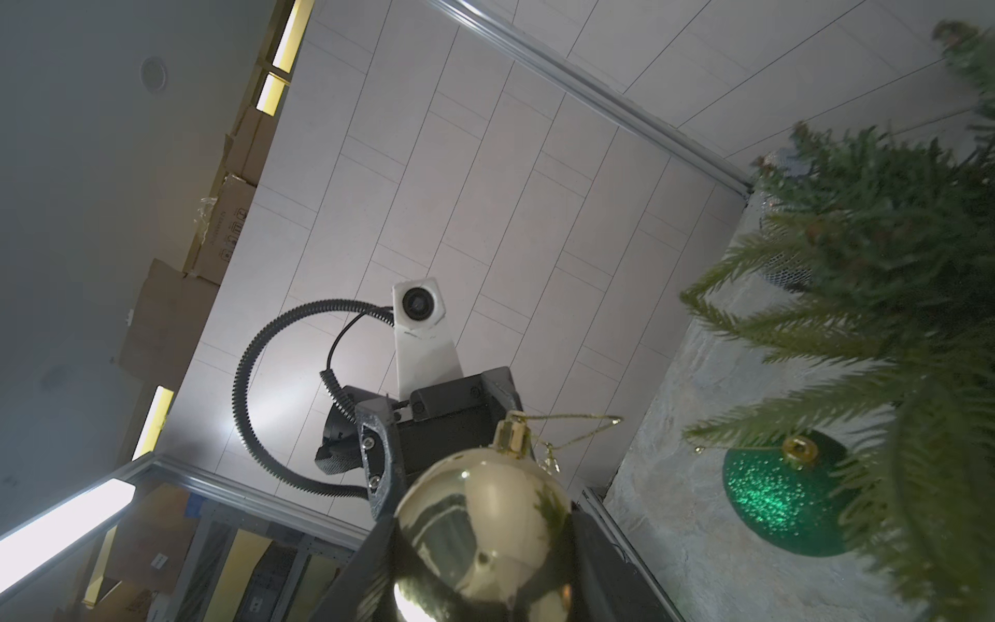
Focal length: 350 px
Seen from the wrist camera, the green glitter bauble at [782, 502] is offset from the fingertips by 5.5 inches right.
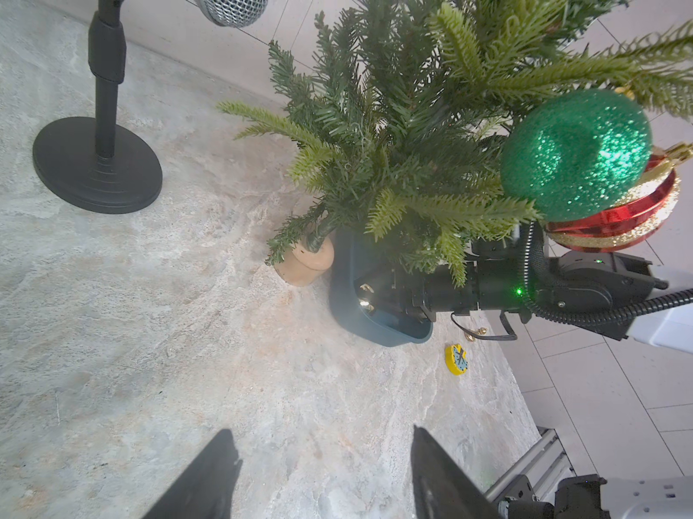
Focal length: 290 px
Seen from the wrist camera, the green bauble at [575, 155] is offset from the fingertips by 4.3 inches right.
